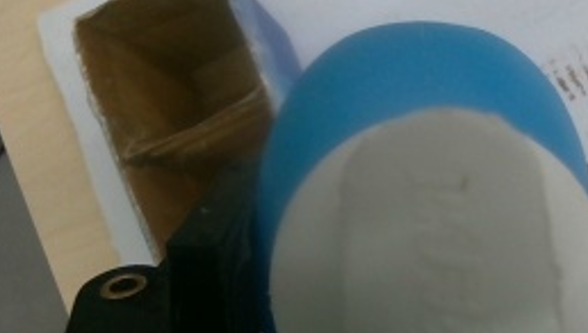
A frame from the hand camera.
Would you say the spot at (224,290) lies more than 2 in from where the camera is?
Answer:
Yes
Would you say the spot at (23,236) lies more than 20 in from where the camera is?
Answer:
Yes
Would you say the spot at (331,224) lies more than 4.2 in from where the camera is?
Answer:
No
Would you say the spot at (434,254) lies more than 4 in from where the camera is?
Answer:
No
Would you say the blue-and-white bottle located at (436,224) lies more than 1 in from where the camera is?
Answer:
Yes
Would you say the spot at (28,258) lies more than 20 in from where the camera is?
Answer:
Yes
